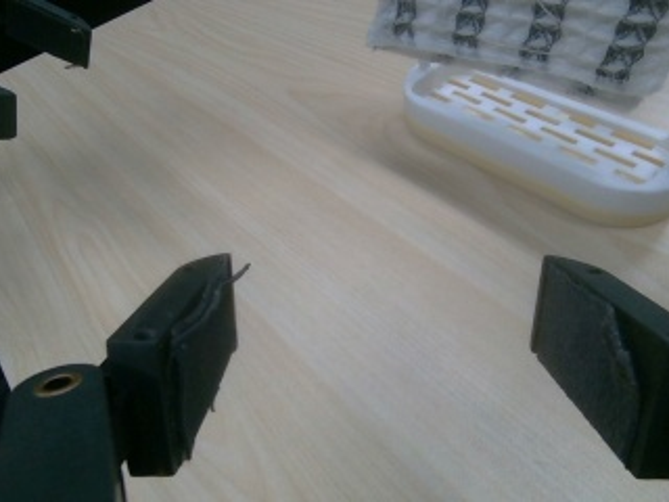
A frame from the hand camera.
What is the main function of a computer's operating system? An operating system manages a computer's hardware and allows other programs to run on it.
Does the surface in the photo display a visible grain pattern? Yes, the surface displays a visible grain pattern.
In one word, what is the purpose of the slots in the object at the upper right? Drainage
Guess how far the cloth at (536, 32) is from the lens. About 201 mm.
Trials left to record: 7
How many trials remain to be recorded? 7 trials
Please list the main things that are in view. Wood-grain table, white slotted tray, patterned white cloth, black gripper fingers
